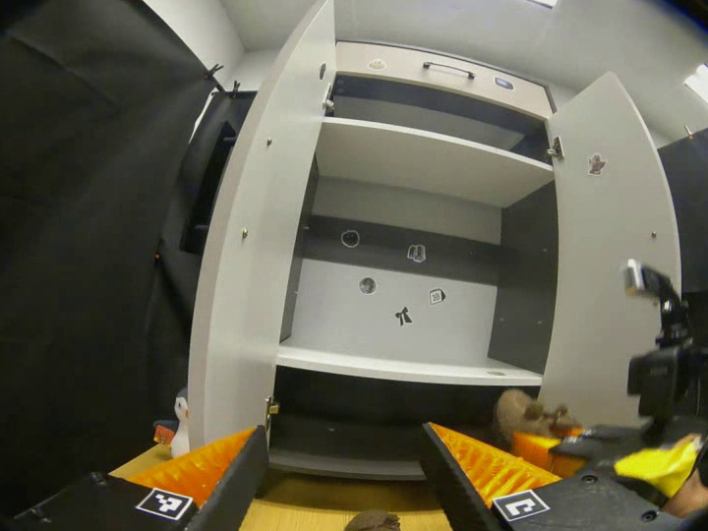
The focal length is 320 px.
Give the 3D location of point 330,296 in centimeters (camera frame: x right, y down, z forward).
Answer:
(-5.7, 8.6, 76.6)

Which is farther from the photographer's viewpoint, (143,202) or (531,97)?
(143,202)

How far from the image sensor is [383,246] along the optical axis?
0.78 meters

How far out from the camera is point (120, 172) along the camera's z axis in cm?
77.8

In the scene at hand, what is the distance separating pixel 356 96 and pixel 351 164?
7.78 inches

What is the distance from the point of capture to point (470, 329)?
759 mm

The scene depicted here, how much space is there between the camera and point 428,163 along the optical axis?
63.2 centimetres

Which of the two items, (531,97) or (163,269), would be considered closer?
(531,97)

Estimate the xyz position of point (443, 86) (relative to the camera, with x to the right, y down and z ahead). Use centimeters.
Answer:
(19.5, -45.6, 57.3)

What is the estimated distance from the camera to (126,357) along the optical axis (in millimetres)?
846

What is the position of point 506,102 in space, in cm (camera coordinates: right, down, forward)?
(34.2, -42.9, 56.5)

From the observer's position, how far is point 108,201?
75.5cm

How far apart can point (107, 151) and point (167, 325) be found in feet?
2.48

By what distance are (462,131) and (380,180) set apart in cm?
25.9

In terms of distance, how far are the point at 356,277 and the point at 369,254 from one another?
0.07m

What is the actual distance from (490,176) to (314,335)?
0.59m

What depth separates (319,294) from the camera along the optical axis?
2.515ft

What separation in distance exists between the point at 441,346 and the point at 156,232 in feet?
3.41

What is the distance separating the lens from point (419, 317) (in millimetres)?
762

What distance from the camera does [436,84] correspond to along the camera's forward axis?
1.879ft
